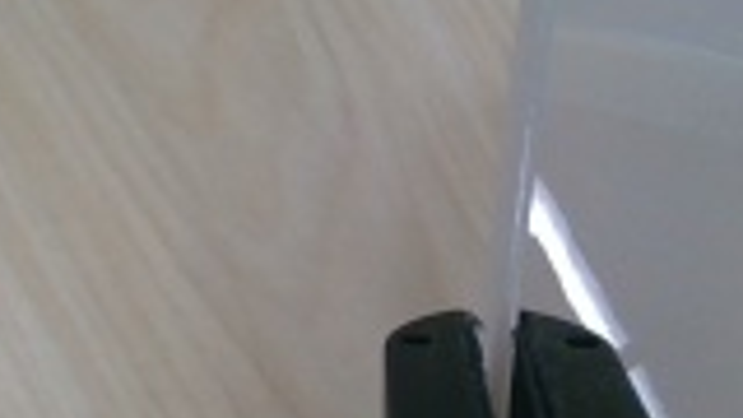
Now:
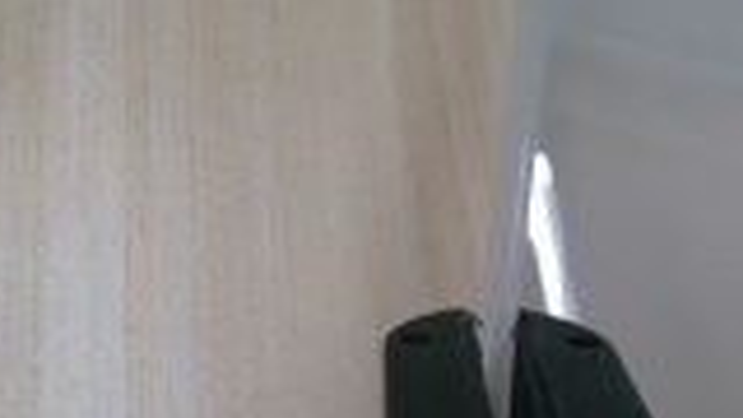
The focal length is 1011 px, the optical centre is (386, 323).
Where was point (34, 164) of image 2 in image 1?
out of view
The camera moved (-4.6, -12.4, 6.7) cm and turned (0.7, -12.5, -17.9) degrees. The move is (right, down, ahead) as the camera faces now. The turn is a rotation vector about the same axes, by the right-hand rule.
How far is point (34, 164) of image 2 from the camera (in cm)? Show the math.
Same point in image 1: out of view, so can't triangulate
Estimated depth: about 14.0 cm
